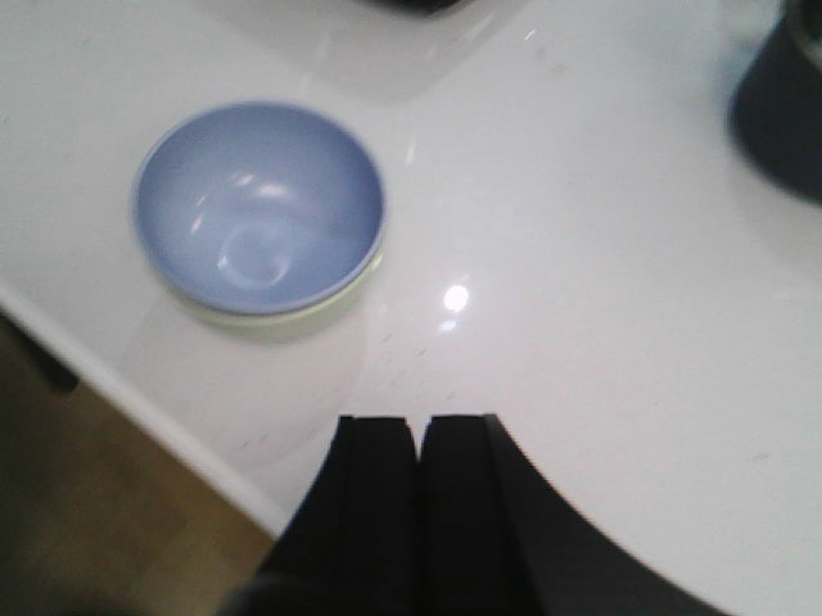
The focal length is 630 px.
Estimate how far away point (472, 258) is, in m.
0.420
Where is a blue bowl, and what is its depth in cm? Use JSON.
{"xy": [258, 199], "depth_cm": 39.8}
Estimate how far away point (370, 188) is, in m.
0.368
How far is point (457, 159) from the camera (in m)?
0.470
